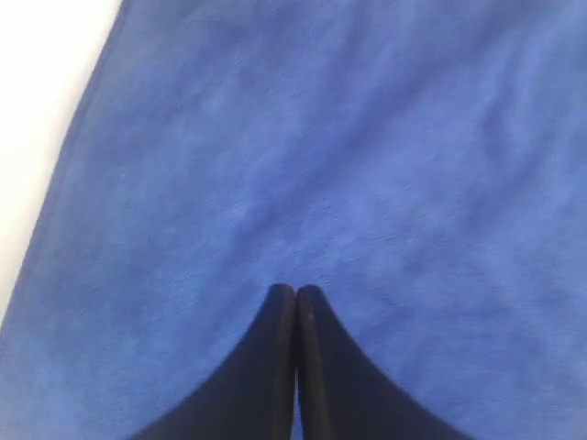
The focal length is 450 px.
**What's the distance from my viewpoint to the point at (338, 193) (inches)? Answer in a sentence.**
Along the camera's viewing axis, the point at (338, 193) is 7.7 in out.

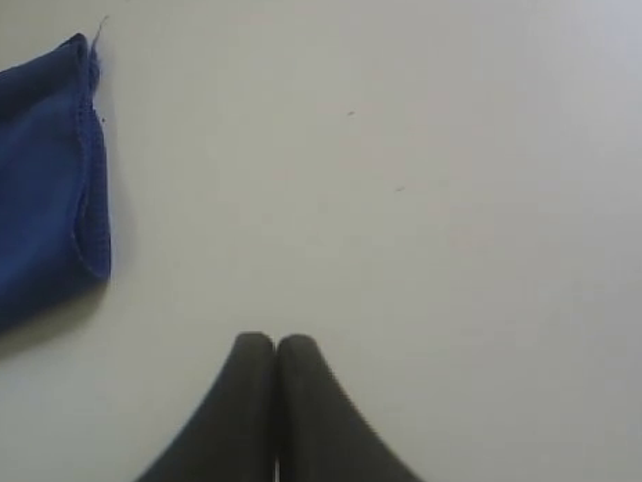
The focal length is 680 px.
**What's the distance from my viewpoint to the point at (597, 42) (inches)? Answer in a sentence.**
Along the camera's viewing axis, the point at (597, 42) is 10.9 in out.

